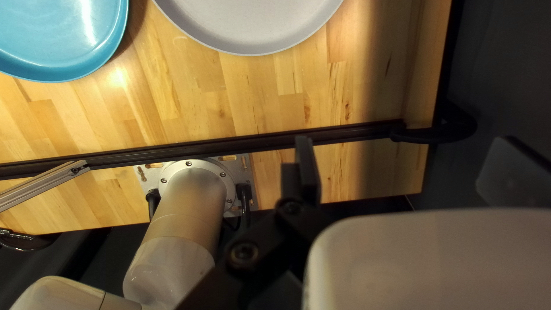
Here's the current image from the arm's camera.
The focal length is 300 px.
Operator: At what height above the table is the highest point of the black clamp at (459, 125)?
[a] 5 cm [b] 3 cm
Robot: [a] 5 cm
